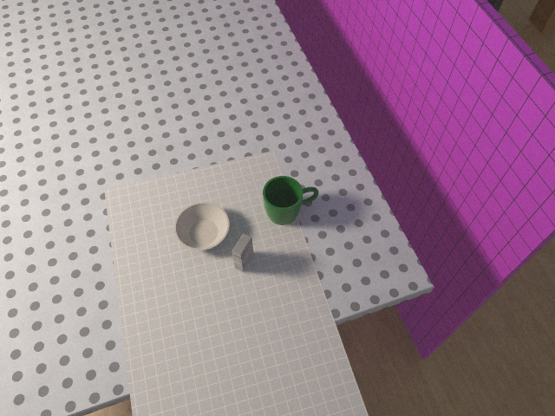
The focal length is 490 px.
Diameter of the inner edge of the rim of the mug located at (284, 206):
7.0cm
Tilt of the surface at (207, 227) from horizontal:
0 degrees
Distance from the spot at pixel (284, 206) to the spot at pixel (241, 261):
17.3cm
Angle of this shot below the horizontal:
59 degrees
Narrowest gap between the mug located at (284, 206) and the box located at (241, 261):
7.5cm
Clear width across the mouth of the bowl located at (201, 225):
10.1cm
